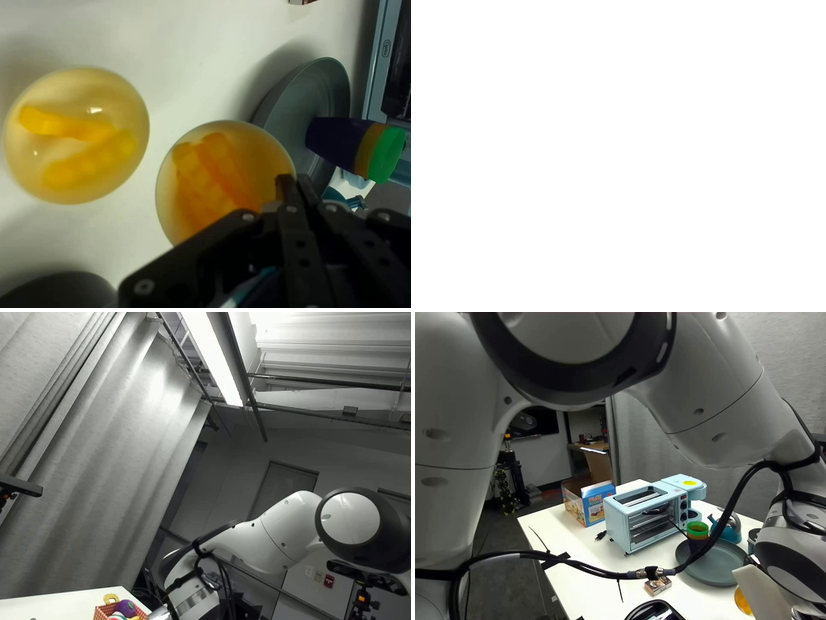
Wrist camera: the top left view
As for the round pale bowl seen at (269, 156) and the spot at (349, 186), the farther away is the spot at (349, 186).
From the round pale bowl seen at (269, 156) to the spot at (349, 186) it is sixty-eight centimetres.
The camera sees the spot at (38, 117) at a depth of seventeen centimetres.
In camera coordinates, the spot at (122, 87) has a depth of nineteen centimetres.
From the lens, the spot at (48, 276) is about twenty-five centimetres away.
